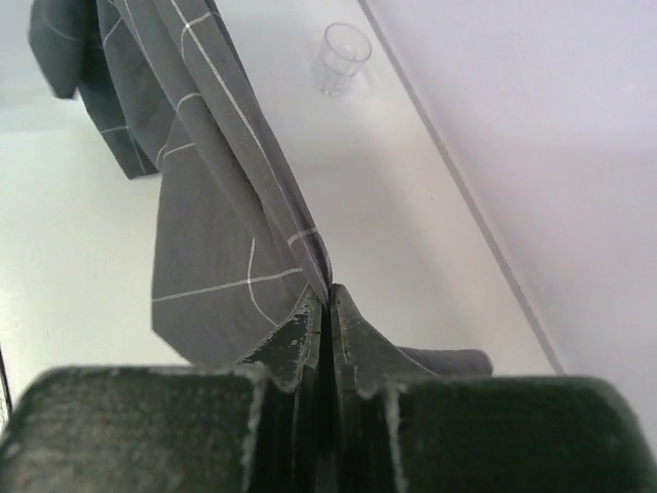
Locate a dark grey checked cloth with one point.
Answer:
(205, 205)

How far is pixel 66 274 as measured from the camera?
18.09 inches

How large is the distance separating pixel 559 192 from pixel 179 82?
61.2 centimetres

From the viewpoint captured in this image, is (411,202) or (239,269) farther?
(411,202)

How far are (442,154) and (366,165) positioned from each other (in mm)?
178

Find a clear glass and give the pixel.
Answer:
(342, 57)

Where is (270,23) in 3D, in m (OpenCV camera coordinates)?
(-0.113, -0.412, 0.735)

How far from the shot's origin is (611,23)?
0.508 m

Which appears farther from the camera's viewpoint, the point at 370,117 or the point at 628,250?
the point at 370,117

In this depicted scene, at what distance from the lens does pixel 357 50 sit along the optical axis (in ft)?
2.241

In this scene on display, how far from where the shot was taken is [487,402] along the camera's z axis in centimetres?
3.2

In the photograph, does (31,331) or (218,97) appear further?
(31,331)

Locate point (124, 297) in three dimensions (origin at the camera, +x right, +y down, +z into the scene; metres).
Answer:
(-0.245, 0.060, 0.473)

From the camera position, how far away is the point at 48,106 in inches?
20.72

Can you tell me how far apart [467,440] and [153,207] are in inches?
21.87

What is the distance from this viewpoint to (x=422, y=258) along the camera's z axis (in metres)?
0.655

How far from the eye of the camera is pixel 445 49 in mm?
734

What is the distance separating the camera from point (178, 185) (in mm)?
221

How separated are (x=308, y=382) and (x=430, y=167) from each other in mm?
721
